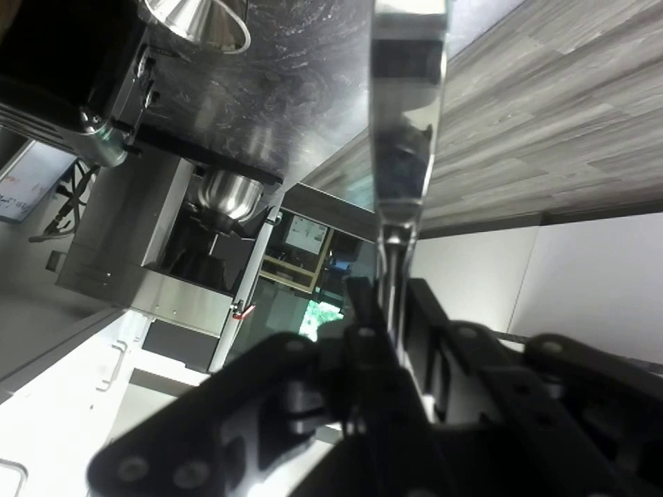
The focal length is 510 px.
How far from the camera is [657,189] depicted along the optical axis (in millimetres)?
2719

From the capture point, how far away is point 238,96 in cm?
84.3

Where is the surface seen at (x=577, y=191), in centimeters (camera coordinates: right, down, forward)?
(143.7, -33.5, 308.1)

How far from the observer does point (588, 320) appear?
2.850 meters

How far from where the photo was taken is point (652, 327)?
2.492m

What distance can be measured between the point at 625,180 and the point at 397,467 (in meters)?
3.080

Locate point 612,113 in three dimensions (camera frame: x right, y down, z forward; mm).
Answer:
(1162, -561, 2189)

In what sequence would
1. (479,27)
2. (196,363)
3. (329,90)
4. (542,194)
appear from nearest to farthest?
1. (479,27)
2. (329,90)
3. (196,363)
4. (542,194)

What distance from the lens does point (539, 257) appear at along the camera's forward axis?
11.374ft

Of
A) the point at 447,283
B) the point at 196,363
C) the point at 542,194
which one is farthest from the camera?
the point at 447,283

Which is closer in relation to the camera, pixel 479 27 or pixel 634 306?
pixel 479 27

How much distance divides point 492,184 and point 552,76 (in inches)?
55.49

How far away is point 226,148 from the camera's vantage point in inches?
47.11

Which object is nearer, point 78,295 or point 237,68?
point 237,68

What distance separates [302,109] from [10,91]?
16.22 inches

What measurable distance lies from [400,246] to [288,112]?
29.12 inches

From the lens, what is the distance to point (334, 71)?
0.665 metres

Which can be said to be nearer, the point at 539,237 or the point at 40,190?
the point at 40,190

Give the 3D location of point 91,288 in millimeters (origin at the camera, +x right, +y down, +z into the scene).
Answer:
(-561, 93, 1151)

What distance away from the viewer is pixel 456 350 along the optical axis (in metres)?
0.124

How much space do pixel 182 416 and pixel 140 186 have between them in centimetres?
120.0

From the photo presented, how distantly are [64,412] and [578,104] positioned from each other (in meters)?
2.238

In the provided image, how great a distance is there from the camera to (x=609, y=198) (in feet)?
9.870
